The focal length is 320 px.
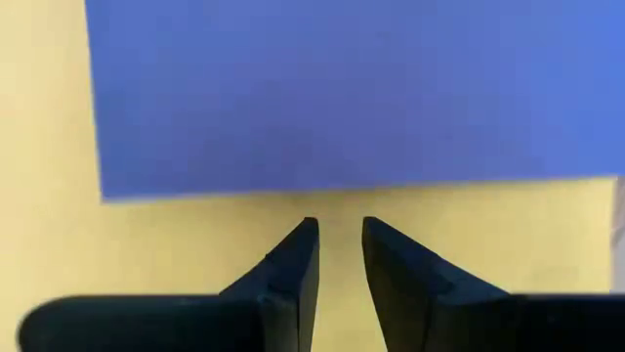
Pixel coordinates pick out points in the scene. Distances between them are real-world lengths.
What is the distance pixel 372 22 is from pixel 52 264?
0.463ft

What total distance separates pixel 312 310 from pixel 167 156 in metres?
0.07

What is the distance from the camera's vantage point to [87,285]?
11.5 cm

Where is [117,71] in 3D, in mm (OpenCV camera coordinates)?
(-65, -36, 103)

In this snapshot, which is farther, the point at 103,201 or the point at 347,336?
the point at 347,336

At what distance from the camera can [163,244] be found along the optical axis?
0.11 meters

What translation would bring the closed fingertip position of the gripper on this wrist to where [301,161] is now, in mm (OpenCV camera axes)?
(-15, -25, 3)

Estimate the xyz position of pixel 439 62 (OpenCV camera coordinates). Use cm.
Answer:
(4.4, -4.2, 11.1)

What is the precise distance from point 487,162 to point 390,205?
1.61 inches

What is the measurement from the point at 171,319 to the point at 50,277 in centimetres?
11.3

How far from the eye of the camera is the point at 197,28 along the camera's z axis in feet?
0.33

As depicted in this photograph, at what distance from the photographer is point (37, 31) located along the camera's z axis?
0.10m

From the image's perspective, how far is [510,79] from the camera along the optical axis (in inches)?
4.59

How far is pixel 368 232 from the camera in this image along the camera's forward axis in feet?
0.32

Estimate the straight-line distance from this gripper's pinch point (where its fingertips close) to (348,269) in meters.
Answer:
0.02

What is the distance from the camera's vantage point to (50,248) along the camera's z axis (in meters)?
0.11

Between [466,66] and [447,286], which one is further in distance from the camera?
[466,66]

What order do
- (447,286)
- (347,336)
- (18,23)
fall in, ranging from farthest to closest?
(347,336), (18,23), (447,286)

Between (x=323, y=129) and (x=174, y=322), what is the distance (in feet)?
0.28

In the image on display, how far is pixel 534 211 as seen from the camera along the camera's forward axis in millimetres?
132

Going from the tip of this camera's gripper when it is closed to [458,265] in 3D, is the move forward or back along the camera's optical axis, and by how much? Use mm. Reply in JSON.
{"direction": "forward", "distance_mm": 22}

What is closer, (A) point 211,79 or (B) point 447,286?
(B) point 447,286

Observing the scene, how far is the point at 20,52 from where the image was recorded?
0.10 metres

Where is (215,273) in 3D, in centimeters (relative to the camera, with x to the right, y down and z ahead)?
(-3.8, 3.5, 11.9)

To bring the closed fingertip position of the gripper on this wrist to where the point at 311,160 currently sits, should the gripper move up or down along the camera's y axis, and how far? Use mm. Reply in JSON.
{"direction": "up", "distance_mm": 26}

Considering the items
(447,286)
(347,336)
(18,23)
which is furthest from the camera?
(347,336)
